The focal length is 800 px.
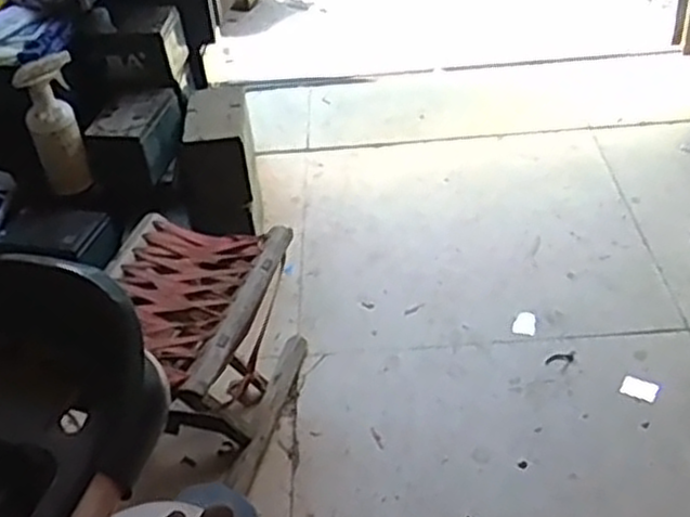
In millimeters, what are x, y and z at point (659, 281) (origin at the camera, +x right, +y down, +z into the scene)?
(501, 36, 1271)

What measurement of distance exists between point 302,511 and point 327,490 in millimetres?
41

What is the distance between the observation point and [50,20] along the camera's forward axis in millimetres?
1199

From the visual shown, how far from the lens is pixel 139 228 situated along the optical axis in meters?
1.131

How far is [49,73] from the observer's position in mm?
1164

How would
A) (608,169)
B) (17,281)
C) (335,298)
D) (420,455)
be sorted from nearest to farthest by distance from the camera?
(17,281) → (420,455) → (335,298) → (608,169)

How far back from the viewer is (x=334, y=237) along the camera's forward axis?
4.638ft

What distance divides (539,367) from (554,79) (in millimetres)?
731

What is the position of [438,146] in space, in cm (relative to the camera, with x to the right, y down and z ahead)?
(18.7, -22.4, 158.4)

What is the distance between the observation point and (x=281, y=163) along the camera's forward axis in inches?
62.55

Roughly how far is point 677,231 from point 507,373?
430 mm

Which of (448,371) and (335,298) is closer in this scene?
(448,371)

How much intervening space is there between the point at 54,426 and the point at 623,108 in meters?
1.448

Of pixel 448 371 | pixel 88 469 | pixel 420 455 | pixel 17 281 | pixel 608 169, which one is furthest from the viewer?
pixel 608 169

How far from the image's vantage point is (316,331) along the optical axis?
126.0 centimetres

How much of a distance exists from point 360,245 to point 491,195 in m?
0.265

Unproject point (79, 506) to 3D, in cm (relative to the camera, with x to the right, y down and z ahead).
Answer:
(-13.7, 12.8, 41.9)

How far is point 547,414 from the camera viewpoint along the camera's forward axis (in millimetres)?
1107

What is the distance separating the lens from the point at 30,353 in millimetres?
464

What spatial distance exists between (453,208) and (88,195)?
63.2 cm

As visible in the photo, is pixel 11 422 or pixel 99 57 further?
pixel 99 57

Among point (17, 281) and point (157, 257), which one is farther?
point (157, 257)

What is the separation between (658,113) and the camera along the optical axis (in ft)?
5.259
